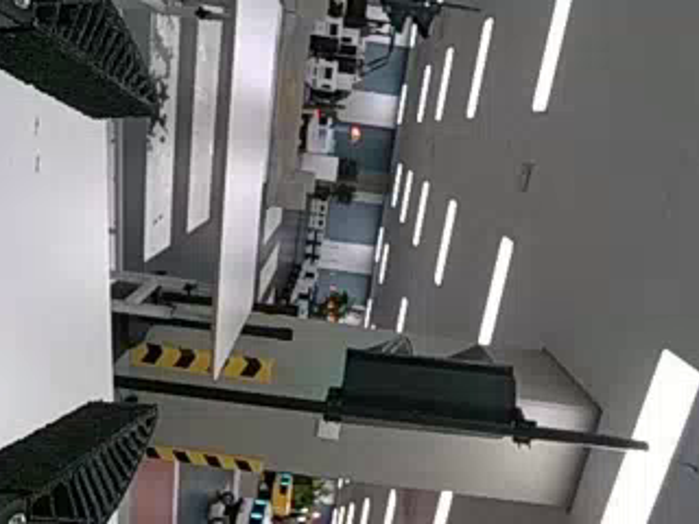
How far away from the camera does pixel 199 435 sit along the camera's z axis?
276.8cm

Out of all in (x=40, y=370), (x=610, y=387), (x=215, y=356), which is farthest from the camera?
(x=610, y=387)

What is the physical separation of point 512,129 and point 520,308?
1.95 meters

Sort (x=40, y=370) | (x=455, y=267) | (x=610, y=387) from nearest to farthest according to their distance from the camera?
1. (x=40, y=370)
2. (x=610, y=387)
3. (x=455, y=267)

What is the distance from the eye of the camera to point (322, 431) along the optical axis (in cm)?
261.9

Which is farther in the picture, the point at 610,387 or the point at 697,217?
the point at 610,387

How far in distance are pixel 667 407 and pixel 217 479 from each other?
17.867 feet

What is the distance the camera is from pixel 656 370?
2298mm

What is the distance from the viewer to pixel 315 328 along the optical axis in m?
3.15

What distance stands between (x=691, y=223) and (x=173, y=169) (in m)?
2.80

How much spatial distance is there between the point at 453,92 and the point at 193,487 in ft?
22.26

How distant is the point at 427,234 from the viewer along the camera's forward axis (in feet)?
27.30

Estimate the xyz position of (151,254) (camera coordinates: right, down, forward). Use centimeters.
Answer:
(-116.0, -4.5, 274.6)

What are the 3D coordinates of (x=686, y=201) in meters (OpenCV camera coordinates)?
(1.607, -0.287, 2.274)

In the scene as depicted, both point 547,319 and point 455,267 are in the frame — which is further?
point 455,267

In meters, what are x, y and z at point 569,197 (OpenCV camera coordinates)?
(1.592, -0.470, 3.465)

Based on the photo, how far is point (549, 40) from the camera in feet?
13.38

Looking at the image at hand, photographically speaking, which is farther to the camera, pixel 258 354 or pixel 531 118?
pixel 531 118

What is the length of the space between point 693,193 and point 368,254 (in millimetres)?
10988

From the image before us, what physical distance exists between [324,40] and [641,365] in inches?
313.71

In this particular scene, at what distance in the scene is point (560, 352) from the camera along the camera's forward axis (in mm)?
3270

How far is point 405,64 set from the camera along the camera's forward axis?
474.96 inches

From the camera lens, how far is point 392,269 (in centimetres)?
1156.6
